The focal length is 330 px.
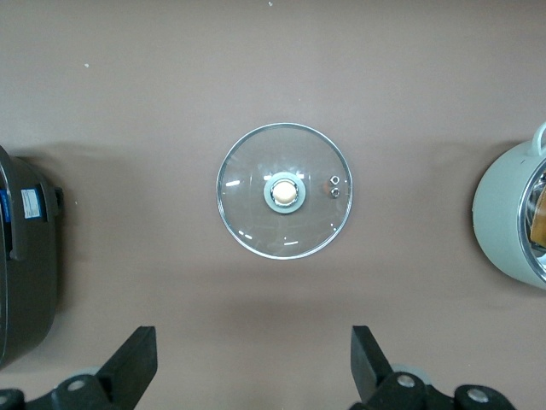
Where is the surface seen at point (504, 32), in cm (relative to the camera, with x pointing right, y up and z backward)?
(38.9, 30.0, -55.8)

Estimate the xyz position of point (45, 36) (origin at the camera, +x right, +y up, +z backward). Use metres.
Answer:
(-0.408, 0.306, -0.582)

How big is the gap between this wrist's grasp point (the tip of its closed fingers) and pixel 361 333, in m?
0.05

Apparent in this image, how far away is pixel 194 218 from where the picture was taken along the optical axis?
1.955ft

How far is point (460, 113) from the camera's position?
0.57 metres

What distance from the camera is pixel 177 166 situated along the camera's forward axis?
59.1cm

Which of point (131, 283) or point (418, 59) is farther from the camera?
point (131, 283)

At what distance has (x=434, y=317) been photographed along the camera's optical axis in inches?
23.34

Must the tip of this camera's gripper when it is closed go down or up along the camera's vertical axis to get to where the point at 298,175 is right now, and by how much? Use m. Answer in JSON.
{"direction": "up", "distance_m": 0.121}

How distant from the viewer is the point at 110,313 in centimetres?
61.2

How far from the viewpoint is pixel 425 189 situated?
579mm

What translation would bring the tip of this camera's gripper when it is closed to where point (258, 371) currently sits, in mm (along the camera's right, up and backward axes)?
(-22, -239, -446)

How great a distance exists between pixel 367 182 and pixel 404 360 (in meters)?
0.33

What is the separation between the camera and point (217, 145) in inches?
23.08

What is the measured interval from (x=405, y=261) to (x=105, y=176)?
1.844 feet

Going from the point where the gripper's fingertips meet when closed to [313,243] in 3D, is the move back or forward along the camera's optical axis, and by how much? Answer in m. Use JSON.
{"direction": "forward", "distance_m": 0.427}

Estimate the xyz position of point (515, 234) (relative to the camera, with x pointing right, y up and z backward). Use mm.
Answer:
(338, -36, -462)

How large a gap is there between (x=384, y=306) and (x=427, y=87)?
39.2 centimetres

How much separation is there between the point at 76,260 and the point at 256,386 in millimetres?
408

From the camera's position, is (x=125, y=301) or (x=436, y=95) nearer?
(x=436, y=95)

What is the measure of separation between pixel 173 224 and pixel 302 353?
1.092 feet

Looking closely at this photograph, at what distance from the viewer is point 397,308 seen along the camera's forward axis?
59.4 centimetres

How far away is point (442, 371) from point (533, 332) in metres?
0.17

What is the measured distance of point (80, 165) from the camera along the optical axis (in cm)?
59.6
